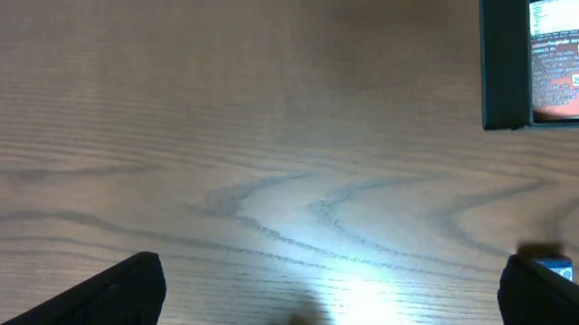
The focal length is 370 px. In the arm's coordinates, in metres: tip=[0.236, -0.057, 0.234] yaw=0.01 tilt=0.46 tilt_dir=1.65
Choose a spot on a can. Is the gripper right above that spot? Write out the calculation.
Can: at (565, 0)
Where the gripper would land: (334, 181)
Error right in the picture ≈ 0.167 m
Error up in the picture ≈ 0.141 m
Picture right, in the arm's axes = (cos(yaw), sin(yaw)) = (cos(0.01), sin(0.01)) = (1.000, 0.010)
Picture up, in the arm's axes = (-sin(yaw), cos(yaw)) = (-0.010, 1.000)
Move = error right × picture right + error up × picture up = 0.167 × (1.000, 0.010) + 0.141 × (-0.010, 1.000) = (0.166, 0.143) m
New position = tip + move = (0.236, -0.057) + (0.166, 0.143) = (0.402, 0.086) m
Length of the move = √(0.166² + 0.143²) = 0.219 m
Lined up (within 0.02 m)? 0.219 ≥ 0.02, so no
